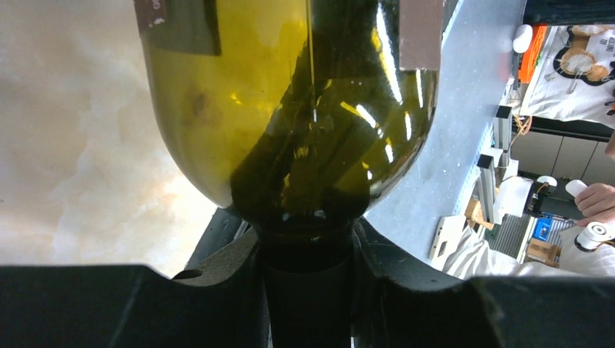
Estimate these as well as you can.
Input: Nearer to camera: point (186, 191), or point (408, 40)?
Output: Point (408, 40).
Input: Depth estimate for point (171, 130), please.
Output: 66 mm.
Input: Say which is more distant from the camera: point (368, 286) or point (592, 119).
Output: Point (592, 119).
